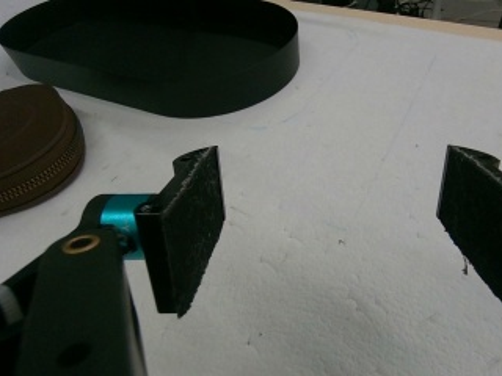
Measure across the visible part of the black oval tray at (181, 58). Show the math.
Actual size ≈ 24.7 cm
Edges: (11, 56), (298, 60)
Size in the image = sqrt((298 - 11)^2 + (60 - 56)^2) = 287 px
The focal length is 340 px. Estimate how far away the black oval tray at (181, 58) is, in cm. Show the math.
Distance from the camera = focal length * actual size / size in the image = 340 * 24.7 / 287 = 29.3 cm
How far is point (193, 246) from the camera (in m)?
0.089
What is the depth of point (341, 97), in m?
0.258
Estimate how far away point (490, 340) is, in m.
0.136
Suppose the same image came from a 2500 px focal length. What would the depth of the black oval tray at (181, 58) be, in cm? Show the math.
Distance from the camera = focal length * actual size / size in the image = 2500 * 24.7 / 287 = 215.2 cm
